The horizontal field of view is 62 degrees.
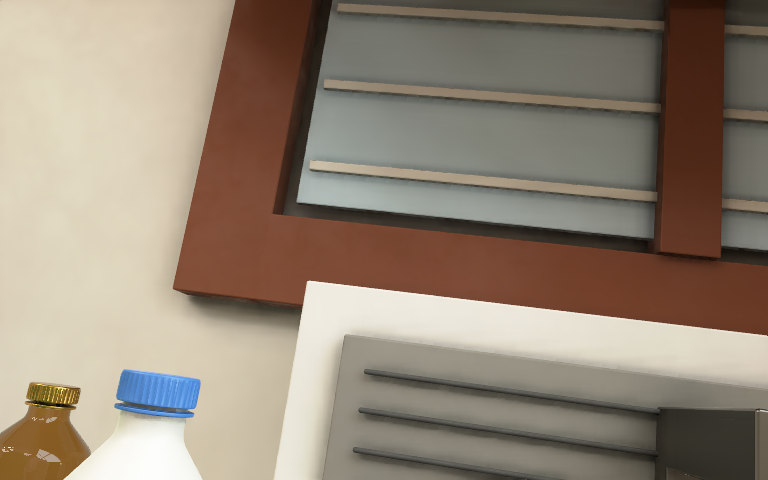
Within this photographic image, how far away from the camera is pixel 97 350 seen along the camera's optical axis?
752 millimetres

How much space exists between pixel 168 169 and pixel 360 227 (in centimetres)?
27.1

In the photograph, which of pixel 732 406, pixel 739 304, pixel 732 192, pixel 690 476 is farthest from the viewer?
pixel 732 192

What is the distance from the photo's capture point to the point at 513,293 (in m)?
0.67

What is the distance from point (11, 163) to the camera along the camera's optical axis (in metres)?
0.83

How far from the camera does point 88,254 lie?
2.572 ft

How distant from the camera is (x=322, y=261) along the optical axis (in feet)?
2.32

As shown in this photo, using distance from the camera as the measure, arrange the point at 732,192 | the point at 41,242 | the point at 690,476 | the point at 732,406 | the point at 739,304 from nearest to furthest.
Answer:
1. the point at 690,476
2. the point at 732,406
3. the point at 739,304
4. the point at 732,192
5. the point at 41,242

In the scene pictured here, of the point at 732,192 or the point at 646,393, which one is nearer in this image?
the point at 646,393

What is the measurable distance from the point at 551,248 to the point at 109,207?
537 mm

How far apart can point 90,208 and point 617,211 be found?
63.2 cm

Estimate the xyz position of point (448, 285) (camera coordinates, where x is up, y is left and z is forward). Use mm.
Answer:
(-49, -69, 684)

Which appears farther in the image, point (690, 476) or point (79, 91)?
point (79, 91)

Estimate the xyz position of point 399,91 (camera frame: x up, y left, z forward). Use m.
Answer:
(0.176, -0.018, 0.756)

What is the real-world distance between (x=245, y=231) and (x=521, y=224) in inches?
12.24

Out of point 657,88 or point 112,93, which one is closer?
point 657,88

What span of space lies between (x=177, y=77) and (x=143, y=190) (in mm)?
157

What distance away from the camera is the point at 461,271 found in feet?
2.25

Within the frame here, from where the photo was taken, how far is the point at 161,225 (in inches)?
30.81

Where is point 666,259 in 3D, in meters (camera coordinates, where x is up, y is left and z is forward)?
(-0.020, -0.295, 0.665)

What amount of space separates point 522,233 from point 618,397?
301 mm

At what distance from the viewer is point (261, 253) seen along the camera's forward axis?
717 millimetres

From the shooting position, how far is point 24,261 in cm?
79.1
